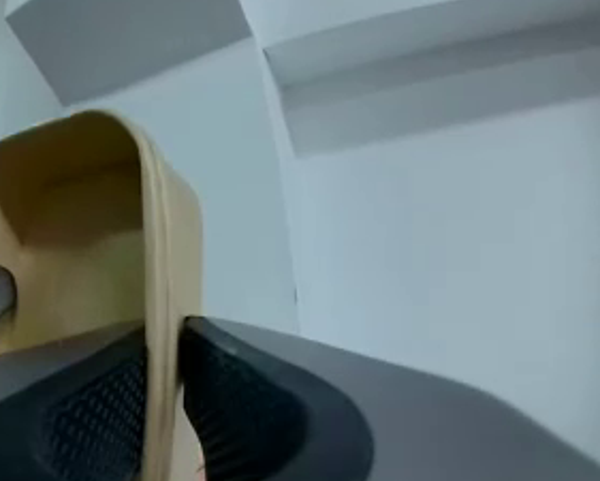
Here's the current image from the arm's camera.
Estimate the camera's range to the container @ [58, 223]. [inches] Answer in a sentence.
Looking through the camera, the container @ [58, 223] is about 5.0in away.
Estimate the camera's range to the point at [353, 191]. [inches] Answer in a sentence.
Looking through the camera, the point at [353, 191] is about 23.8in away.
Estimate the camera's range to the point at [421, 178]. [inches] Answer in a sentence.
Looking through the camera, the point at [421, 178] is about 23.2in away.
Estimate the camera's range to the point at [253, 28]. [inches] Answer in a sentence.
Looking through the camera, the point at [253, 28] is about 16.8in away.
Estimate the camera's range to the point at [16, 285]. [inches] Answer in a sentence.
Looking through the camera, the point at [16, 285] is about 4.7in away.
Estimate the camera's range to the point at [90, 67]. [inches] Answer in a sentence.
Looking through the camera, the point at [90, 67] is about 16.6in away.
